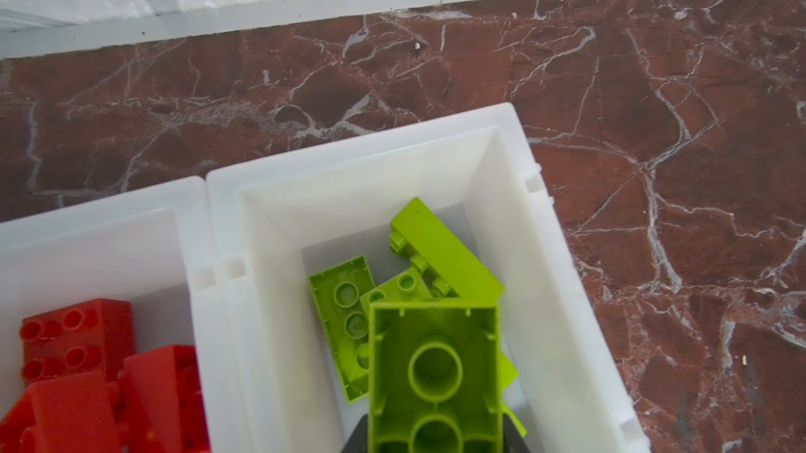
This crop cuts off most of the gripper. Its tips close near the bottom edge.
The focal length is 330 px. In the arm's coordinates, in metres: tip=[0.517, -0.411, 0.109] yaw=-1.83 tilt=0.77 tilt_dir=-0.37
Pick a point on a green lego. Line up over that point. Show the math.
Green lego: at (435, 405)
Spot straight below the gripper: (433, 437)
Offset right in the image ~ -0.002 m
Offset up in the image ~ 0.010 m
Image right, in the arm's axes = (cos(yaw), sin(yaw)) = (cos(-1.83), sin(-1.83)) = (-0.256, -0.967)
Image up, in the arm's axes = (-sin(yaw), cos(yaw)) = (0.967, -0.256)
Move = offset right * image right + offset up * image up = -0.002 * (-0.256, -0.967) + 0.010 * (0.967, -0.256) = (0.010, -0.001) m
New position = tip + move = (0.517, -0.411) + (0.010, -0.001) = (0.527, -0.412) m
Distance to move = sqrt(0.010**2 + (-0.001)**2) = 0.010 m
Lined up to begin with (within 0.02 m)? 0.010 < 0.02, so yes
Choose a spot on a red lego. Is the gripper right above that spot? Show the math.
Red lego: at (77, 339)
Spot straight below the gripper: (433, 437)
Offset right in the image ~ -0.160 m
Offset up in the image ~ 0.028 m
Image right, in the arm's axes = (cos(yaw), sin(yaw)) = (cos(-1.83), sin(-1.83)) = (-0.256, -0.967)
Image up, in the arm's axes = (-sin(yaw), cos(yaw)) = (0.967, -0.256)
Move = offset right * image right + offset up * image up = -0.160 * (-0.256, -0.967) + 0.028 * (0.967, -0.256) = (0.068, 0.148) m
New position = tip + move = (0.517, -0.411) + (0.068, 0.148) = (0.585, -0.263) m
Distance to move = sqrt(0.068**2 + 0.148**2) = 0.163 m
Lined up (within 0.02 m)? 0.163 >= 0.02, so no
